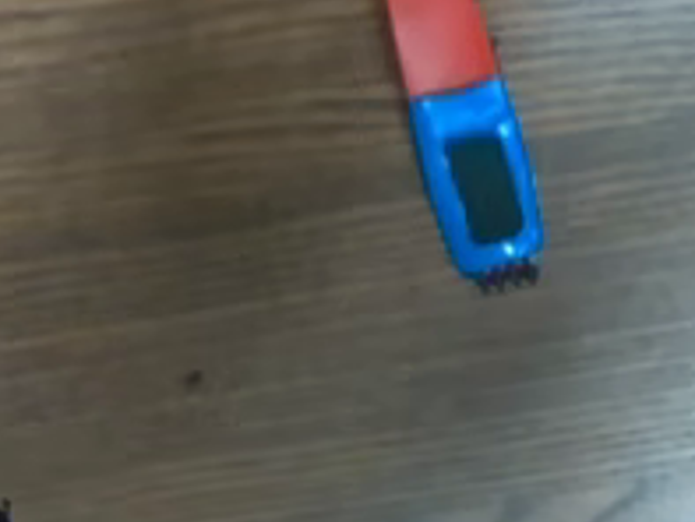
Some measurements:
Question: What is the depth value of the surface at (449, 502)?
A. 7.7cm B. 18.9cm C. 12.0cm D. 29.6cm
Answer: D

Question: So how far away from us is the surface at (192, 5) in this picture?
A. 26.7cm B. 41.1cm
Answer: A

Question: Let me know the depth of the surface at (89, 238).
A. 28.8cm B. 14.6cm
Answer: A

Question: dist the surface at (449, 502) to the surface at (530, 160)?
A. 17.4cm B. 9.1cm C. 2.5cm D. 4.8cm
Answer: B

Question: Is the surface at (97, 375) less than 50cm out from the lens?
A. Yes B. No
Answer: A

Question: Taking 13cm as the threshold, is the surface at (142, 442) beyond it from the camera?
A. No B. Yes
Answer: B

